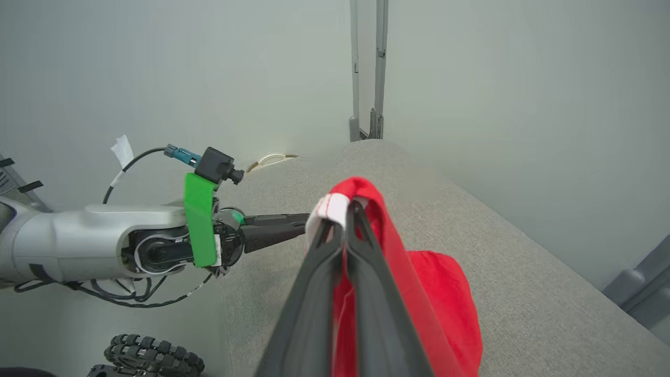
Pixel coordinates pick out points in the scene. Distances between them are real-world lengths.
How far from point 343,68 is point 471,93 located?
0.415 metres

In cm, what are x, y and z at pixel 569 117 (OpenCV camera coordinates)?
(45.4, -13.5, 48.5)

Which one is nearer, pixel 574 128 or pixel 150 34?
pixel 574 128

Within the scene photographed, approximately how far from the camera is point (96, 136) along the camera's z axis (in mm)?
646

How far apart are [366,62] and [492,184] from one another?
1.858 feet

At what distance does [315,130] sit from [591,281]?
2.773ft

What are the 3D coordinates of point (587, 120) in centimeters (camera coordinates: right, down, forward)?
(46.8, -12.2, 46.1)

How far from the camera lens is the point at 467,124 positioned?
2.281 feet

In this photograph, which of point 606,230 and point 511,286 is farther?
point 606,230

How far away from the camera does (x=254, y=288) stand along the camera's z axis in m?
0.358

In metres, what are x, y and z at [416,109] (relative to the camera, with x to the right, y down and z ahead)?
(0.267, -0.250, 0.840)

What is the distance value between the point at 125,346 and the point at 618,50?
938mm

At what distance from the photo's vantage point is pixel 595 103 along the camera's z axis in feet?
1.450

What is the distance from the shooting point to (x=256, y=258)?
393 mm

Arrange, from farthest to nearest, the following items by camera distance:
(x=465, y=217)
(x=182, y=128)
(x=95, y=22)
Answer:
(x=182, y=128) > (x=95, y=22) > (x=465, y=217)

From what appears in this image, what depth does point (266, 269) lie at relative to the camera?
375mm

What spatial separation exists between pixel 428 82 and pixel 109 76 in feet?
2.747

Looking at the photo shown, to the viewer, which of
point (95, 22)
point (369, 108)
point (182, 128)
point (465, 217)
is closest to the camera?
point (465, 217)

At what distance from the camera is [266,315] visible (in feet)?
1.069

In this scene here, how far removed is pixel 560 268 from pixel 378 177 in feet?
1.031

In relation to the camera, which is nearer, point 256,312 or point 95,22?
point 256,312

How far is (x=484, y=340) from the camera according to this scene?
279 mm

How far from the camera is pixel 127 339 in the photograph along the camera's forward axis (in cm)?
42.0
